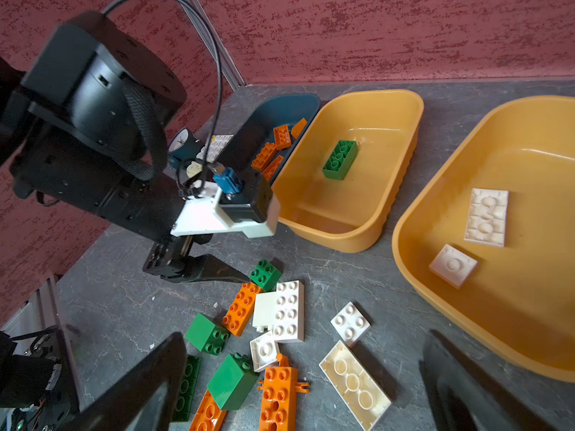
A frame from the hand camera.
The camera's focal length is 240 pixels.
To line the gripper up with the upturned cream brick, it needs to move 5.0 cm right.
The white two-by-two plate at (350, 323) lies roughly 19.0 cm from the fingertips.
The gripper's remaining advance to be level with the upturned cream brick is 7.2 cm.
To line up on the upturned cream brick, the camera view shows the gripper should go down.
